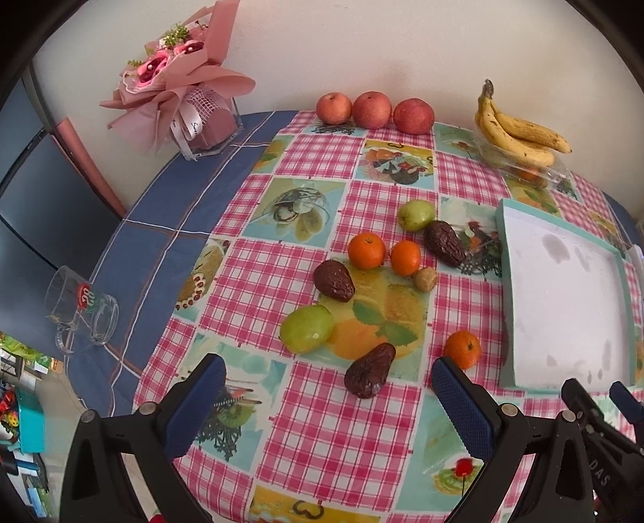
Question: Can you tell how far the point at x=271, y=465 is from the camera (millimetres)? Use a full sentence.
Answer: The point at x=271, y=465 appears at a camera distance of 173 millimetres.

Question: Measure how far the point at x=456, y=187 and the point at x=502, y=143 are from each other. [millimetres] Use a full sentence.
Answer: The point at x=456, y=187 and the point at x=502, y=143 sit about 123 millimetres from each other.

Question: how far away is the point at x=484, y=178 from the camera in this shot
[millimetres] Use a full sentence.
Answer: The point at x=484, y=178 appears at a camera distance of 306 millimetres.

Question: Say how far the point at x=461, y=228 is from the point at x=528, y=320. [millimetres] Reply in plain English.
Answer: Straight-line distance, the point at x=461, y=228 to the point at x=528, y=320: 142 millimetres.

